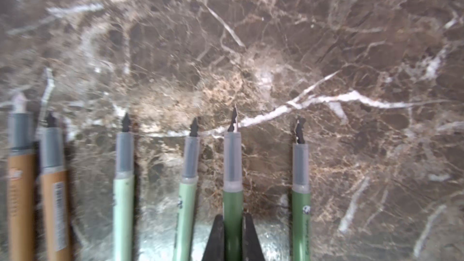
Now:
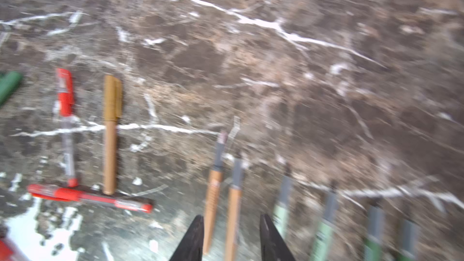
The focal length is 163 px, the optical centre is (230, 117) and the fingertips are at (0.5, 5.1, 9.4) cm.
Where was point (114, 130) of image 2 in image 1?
out of view
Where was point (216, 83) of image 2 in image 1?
[11, 27]
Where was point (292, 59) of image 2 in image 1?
out of view
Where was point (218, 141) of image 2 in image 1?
[16, 112]
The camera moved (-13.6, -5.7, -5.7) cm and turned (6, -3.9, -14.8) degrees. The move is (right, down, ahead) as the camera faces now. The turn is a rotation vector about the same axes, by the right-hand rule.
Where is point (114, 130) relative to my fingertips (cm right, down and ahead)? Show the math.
In image 1: out of view, so can't triangulate
Depth by eye ≈ 20.4 cm
Right of the camera = (x - centre x) * depth / focal length = (114 - 230) * 20.4 / 163 = -14.5 cm
Down from the camera = (y - centre y) * depth / focal length = (130 - 117) * 20.4 / 163 = 1.6 cm
From the fingertips = (right, down, depth) - fingertips = (-14.5, 1.6, 20.4) - (0.5, 5.1, 9.4) = (-15.0, -3.5, 11.0) cm
Would the fingertips close on that exact spot? no
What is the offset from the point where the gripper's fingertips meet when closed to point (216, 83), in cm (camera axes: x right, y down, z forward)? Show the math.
In image 1: (11, 27)
Lens distortion: small
Without the rotation = (11, 27) rotated by (-6, 3.9, 14.8) degrees = (75, 10)
Disparity in x = 75 - 216 = -141 px
Pixels from centre = 75 - 230 = -155 px
Depth = (focal length * move right - pixels from centre * move ahead) / disparity = (163 * (-13.6) - (-155) * (-5.7)) / (-141) = (-2216.8 - 883.5) / (-141) = -3100.3 / (-141) = 22.0 cm
Right of the camera ≈ -1.8 cm
Down from the camera ≈ -4.3 cm
From the fingertips = (right, down, depth) - fingertips = (-1.8, -4.3, 22.0) - (0.5, 5.1, 9.4) = (-2.3, -9.4, 12.6) cm
Would the fingertips close on that exact spot? no
